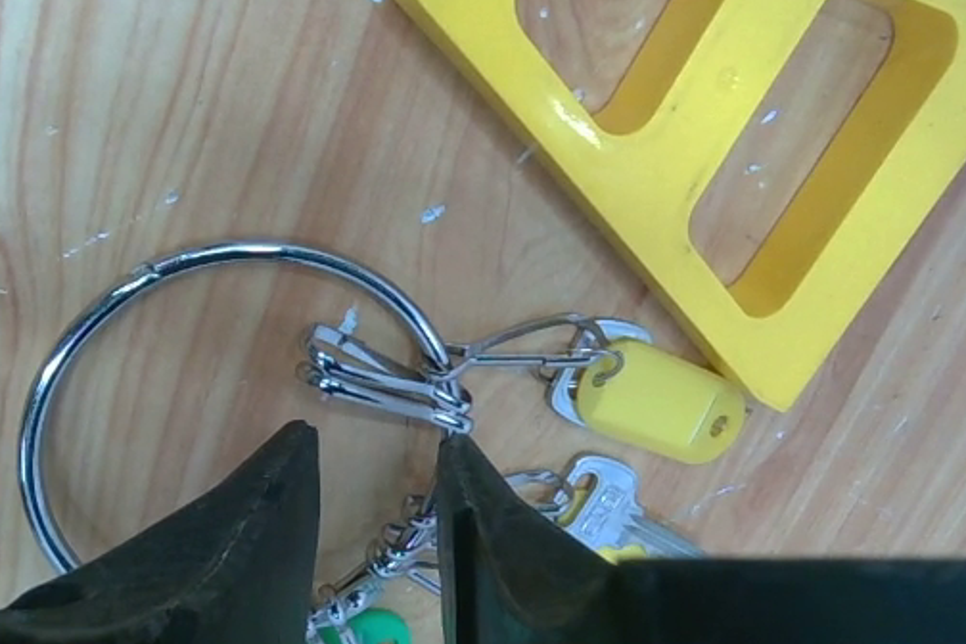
If you push the yellow-headed key at 662,407 sideways from its left side, as seen from the camera, does it move away from the gripper or toward the gripper?
Away from the gripper.
If the hand sits mid-frame, which side of it, right or left, has less room to spare because of the yellow-headed key at 662,407?
Right.
